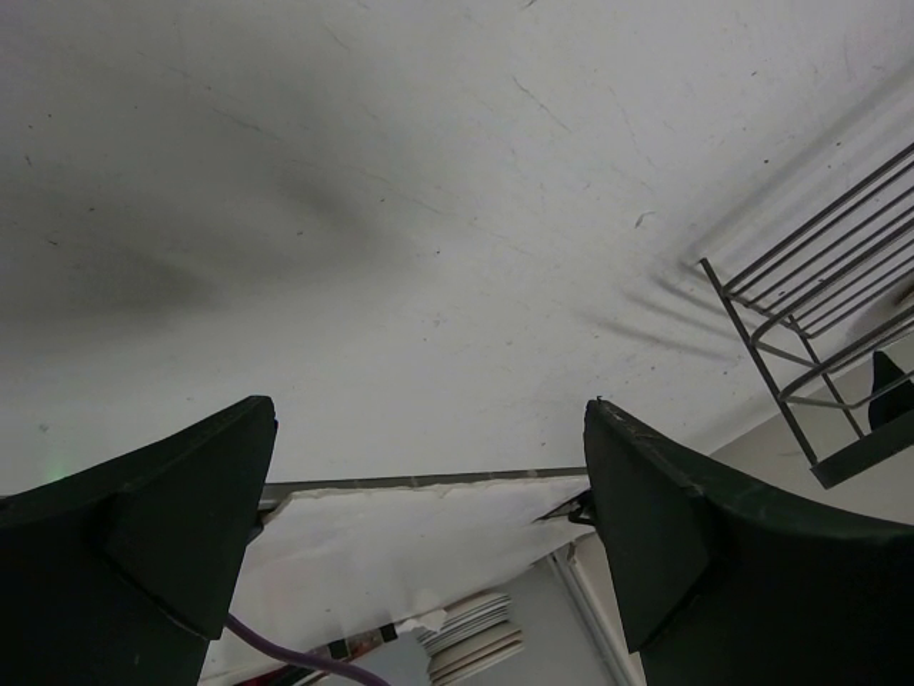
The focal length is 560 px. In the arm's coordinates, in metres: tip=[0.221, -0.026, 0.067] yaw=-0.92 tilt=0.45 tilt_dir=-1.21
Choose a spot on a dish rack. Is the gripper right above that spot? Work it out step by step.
Dish rack: pixel (859, 243)
Going straight down, the gripper lands at: (353, 260)
Error right in the image ≈ 0.310 m
Error up in the image ≈ -0.126 m (as if seen from straight overhead; perspective puts the point's pixel above the landing spot)
Image right, in the arm's axes = (cos(yaw), sin(yaw)) = (cos(-0.92), sin(-0.92)) = (0.606, -0.796)
Image up, in the arm's axes = (-sin(yaw), cos(yaw)) = (0.796, 0.606)
Move = error right × image right + error up × image up = 0.310 × (0.606, -0.796) + (-0.126) × (0.796, 0.606) = (0.088, -0.323) m
Target = tip + move = (0.221, -0.026) + (0.088, -0.323) = (0.309, -0.349) m
Length of the move = √(0.088² + (-0.323)²) = 0.335 m
Lined up (within 0.02 m)? 0.335 ≥ 0.02, so no
